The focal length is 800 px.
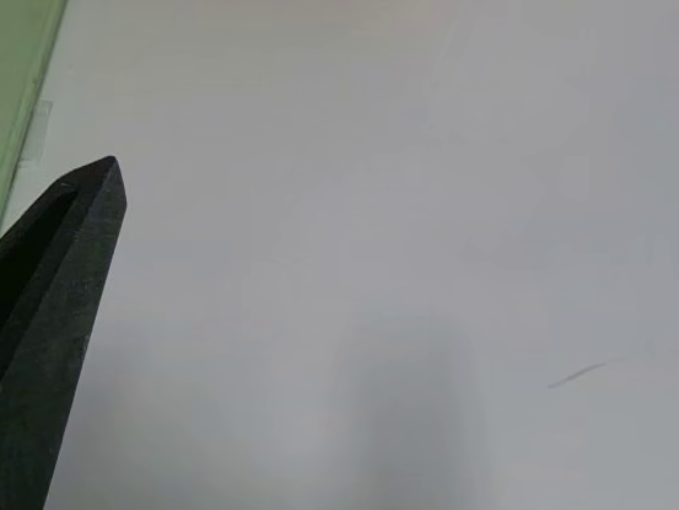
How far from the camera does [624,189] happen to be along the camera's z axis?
1.028ft

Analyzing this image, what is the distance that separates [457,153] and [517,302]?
0.236ft

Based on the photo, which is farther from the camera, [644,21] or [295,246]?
[644,21]

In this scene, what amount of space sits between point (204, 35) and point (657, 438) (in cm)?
24.4

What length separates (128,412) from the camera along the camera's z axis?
0.817 feet

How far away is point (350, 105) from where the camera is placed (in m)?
0.331

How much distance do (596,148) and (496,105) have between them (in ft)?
0.148

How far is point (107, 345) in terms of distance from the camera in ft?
0.860

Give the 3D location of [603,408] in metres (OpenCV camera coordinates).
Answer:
(0.085, 0.049, 0.258)

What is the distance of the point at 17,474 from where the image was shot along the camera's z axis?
87mm

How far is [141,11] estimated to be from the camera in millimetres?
358

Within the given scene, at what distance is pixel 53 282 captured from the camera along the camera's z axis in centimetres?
9.8

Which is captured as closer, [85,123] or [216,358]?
[216,358]

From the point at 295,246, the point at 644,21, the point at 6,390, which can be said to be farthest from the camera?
the point at 644,21

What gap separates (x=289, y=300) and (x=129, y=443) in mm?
69

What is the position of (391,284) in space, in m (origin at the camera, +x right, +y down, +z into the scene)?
(0.018, 0.010, 0.281)

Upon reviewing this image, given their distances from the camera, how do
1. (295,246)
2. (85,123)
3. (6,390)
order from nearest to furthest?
(6,390)
(295,246)
(85,123)

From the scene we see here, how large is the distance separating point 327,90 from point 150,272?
0.112 m

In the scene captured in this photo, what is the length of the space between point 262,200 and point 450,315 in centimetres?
8.2

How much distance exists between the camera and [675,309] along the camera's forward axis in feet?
0.925

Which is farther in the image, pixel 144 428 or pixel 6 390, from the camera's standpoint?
pixel 144 428

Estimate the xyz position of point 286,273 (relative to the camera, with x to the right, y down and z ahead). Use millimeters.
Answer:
(-18, 6, 282)

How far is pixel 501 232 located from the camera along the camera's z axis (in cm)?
29.8
